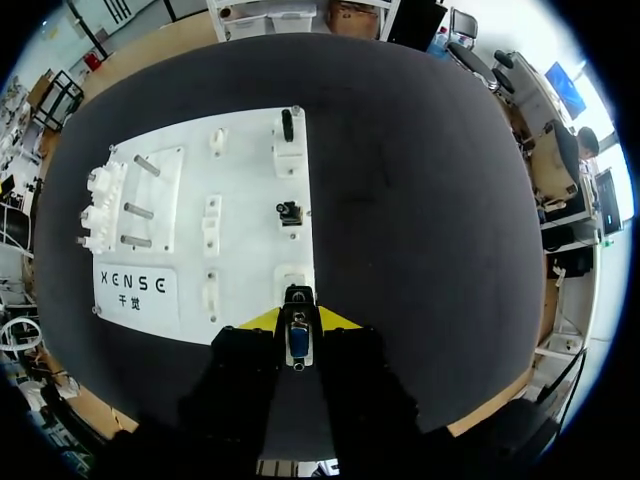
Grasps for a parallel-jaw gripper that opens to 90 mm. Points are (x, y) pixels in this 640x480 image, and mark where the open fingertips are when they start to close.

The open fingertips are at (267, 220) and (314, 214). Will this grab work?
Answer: Yes

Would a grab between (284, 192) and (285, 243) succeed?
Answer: Yes

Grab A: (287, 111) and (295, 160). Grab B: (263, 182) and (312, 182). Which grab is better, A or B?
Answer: A

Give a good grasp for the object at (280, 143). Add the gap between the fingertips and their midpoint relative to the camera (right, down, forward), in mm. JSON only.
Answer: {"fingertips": [[259, 135], [317, 135]], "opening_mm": 55, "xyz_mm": [-19, -91, 180]}

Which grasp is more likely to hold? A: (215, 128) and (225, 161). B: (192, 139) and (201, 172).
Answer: A

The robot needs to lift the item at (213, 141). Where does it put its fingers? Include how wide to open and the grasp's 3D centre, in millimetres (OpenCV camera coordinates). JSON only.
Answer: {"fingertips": [[202, 148], [233, 141]], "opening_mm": 37, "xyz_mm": [-97, -96, 198]}

